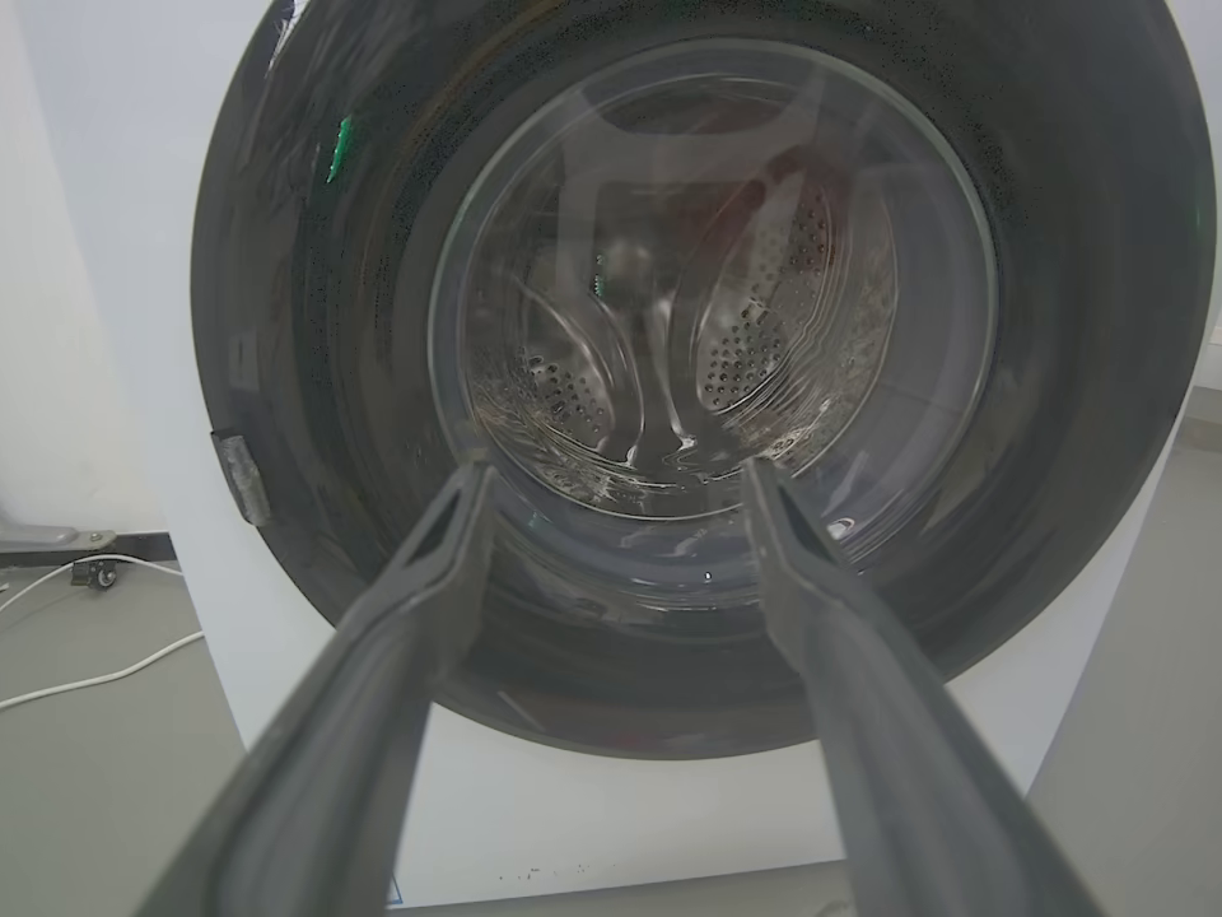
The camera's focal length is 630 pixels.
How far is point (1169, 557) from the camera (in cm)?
100.1
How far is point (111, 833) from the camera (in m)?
0.607
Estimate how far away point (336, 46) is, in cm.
24.3
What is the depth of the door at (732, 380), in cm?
31.7
